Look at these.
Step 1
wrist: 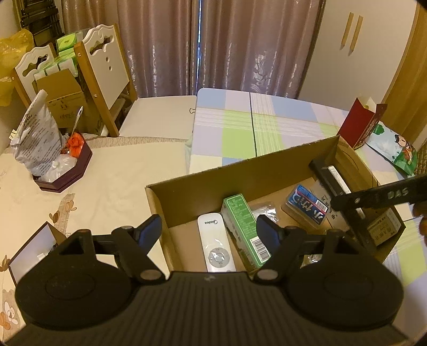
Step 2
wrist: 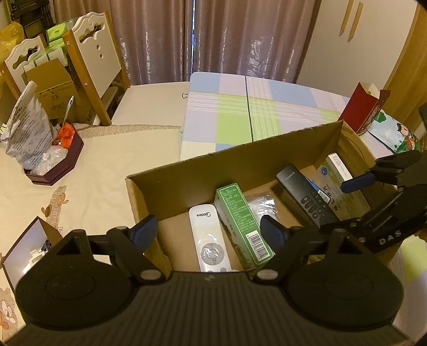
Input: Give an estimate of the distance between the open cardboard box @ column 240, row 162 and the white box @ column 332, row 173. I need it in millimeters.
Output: roughly 183 mm
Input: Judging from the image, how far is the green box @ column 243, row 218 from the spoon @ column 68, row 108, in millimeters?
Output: roughly 844 mm
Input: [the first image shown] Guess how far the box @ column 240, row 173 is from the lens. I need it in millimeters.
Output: roughly 264 mm
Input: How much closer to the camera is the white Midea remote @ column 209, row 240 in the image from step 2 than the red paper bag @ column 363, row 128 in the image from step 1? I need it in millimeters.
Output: 134 mm
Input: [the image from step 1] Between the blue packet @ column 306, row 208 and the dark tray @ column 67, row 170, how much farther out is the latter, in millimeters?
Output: roughly 308 mm
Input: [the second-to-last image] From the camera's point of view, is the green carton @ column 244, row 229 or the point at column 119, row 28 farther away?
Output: the point at column 119, row 28
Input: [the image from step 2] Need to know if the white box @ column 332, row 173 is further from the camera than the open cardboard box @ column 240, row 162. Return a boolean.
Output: true
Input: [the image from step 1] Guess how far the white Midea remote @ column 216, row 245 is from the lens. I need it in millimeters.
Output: roughly 287 mm
